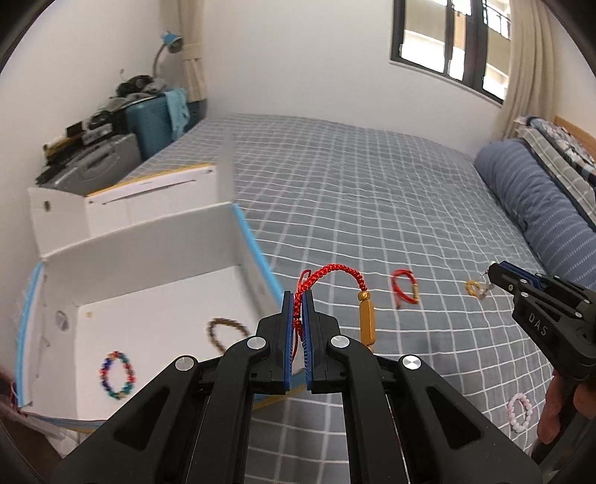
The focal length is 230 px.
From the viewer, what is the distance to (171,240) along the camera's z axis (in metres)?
0.29

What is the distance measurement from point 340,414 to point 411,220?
1.577ft

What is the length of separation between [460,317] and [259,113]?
1239mm

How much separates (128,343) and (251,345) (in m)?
0.30

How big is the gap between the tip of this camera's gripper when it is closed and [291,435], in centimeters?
18.4

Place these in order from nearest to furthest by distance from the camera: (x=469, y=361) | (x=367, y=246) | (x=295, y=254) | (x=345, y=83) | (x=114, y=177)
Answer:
(x=469, y=361) → (x=295, y=254) → (x=367, y=246) → (x=114, y=177) → (x=345, y=83)

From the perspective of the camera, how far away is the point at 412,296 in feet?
1.11

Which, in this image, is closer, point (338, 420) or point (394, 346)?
point (338, 420)

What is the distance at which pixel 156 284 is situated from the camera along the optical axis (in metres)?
0.32

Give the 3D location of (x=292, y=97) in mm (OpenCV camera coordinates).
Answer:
(-21, -753, 1003)

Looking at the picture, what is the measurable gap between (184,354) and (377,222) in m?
0.47

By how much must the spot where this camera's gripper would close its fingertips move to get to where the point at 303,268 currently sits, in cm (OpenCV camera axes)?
(1.3, 0.5, 24.4)

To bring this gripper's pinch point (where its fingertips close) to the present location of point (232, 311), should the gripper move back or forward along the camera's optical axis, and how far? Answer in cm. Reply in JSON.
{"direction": "forward", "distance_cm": 17.6}

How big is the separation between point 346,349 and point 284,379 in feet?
0.08

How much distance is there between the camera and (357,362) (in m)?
0.06

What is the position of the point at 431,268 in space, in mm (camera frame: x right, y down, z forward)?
(267, 48, 394)

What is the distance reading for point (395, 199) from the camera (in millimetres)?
609

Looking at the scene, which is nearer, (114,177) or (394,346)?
(394,346)

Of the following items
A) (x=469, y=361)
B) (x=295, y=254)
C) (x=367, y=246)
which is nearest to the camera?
(x=469, y=361)

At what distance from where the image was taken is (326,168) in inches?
28.68

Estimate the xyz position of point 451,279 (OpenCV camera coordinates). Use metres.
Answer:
(0.304, 0.068, 0.371)

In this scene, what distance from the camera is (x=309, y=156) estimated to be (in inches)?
31.56

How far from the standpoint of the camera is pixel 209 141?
2.920 ft

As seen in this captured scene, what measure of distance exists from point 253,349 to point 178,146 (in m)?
1.03

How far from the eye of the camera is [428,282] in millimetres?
364

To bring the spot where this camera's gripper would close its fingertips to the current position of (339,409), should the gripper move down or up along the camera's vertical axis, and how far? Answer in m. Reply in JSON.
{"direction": "down", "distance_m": 0.158}

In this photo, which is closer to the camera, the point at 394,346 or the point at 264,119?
the point at 394,346
